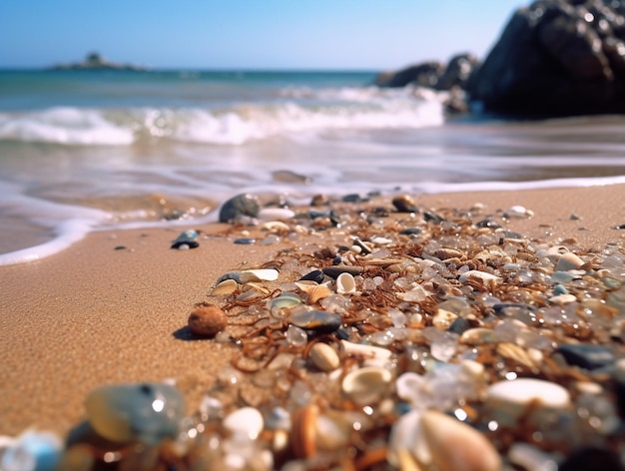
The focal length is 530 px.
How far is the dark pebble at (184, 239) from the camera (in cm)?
51.4
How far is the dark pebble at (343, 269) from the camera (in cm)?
38.8
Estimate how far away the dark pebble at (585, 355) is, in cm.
24.5
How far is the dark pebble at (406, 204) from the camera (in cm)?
63.5
